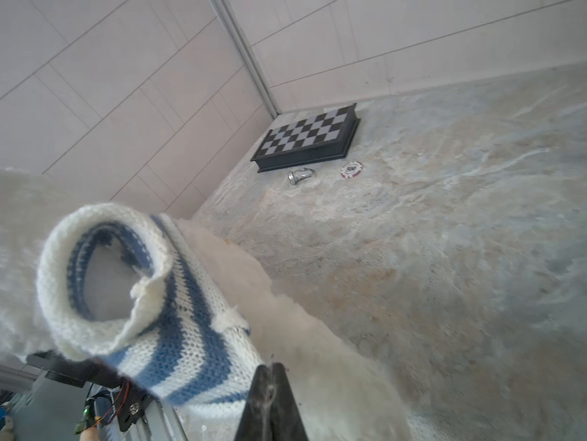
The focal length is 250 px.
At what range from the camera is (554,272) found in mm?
270

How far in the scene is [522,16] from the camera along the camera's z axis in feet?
1.461

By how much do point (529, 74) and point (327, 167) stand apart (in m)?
0.333

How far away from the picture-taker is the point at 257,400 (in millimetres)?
69

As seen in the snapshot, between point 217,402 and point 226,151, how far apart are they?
797 millimetres

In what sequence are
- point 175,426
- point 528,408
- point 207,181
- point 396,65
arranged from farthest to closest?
point 207,181 → point 396,65 → point 175,426 → point 528,408

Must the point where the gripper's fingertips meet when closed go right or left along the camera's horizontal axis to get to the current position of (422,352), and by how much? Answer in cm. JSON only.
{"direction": "right", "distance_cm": 14.5}

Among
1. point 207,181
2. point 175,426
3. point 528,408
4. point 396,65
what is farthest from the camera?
point 207,181

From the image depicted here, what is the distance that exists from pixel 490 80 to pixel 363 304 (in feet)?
1.460

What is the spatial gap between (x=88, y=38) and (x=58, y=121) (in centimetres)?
19.0

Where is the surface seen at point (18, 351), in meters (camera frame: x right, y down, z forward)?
(-0.144, 0.064, 0.109)

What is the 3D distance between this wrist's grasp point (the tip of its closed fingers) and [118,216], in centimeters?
8.4

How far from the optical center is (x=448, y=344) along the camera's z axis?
0.263 metres

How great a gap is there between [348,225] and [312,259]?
3.14 inches

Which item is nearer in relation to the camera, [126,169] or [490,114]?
[490,114]

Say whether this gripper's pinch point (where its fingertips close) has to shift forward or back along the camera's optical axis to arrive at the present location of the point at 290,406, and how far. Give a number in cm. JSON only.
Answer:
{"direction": "back", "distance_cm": 2.2}

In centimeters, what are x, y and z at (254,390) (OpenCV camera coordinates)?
(-1.2, 5.0, 7.3)

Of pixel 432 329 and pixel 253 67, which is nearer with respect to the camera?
pixel 432 329

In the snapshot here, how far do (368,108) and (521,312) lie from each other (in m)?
0.484

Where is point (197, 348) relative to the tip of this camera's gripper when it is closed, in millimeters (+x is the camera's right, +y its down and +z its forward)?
(-28, -8, 4)

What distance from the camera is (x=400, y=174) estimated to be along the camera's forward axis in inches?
17.36

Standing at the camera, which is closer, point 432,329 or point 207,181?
point 432,329

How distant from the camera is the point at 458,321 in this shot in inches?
10.74

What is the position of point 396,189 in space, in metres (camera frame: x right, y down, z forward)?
(0.162, -0.044, 0.423)

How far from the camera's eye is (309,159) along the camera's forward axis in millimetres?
583

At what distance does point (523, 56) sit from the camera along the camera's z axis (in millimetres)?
476

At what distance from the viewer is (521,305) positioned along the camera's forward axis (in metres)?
0.262
